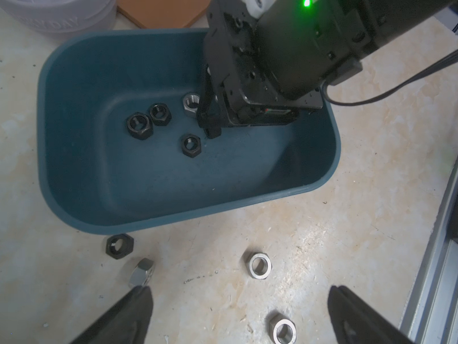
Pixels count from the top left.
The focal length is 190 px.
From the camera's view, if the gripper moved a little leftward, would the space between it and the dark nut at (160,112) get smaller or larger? smaller
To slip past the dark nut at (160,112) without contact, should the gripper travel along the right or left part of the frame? right
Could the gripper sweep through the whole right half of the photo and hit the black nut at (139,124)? no
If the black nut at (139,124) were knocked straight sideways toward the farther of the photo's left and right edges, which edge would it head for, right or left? right
